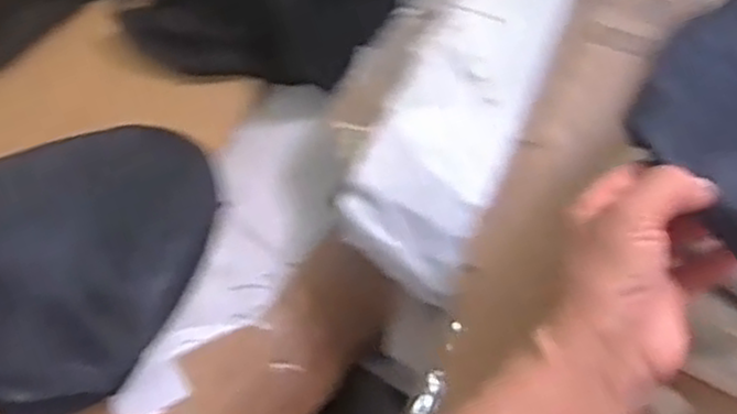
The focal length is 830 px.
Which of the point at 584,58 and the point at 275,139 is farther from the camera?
the point at 275,139

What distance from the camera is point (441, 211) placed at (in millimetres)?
711

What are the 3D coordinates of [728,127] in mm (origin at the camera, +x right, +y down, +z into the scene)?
(207, -47, 480)

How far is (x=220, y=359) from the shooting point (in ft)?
2.592

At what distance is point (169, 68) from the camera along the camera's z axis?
82.4 centimetres

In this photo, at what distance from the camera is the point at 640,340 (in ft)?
1.255

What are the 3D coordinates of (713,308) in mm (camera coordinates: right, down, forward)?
(228, 65, 570)

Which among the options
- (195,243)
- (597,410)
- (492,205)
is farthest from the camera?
(195,243)

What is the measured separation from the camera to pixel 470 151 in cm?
72.2

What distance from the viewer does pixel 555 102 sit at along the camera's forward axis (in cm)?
70.6

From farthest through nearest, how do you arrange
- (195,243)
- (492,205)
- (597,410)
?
1. (195,243)
2. (492,205)
3. (597,410)

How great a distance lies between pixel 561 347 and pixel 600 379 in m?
0.022

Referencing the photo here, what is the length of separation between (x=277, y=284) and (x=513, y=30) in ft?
1.068

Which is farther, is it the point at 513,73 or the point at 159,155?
the point at 159,155

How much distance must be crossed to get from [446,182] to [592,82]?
0.148 meters

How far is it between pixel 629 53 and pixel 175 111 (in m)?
0.433

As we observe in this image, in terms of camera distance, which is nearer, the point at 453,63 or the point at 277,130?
the point at 453,63

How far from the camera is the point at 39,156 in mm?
763

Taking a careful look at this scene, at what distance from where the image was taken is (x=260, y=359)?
79.6cm

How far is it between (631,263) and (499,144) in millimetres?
344

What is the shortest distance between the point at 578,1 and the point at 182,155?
0.403 metres

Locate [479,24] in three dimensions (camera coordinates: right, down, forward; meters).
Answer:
(0.102, -0.168, 0.753)

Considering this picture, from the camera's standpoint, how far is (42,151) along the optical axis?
764 millimetres
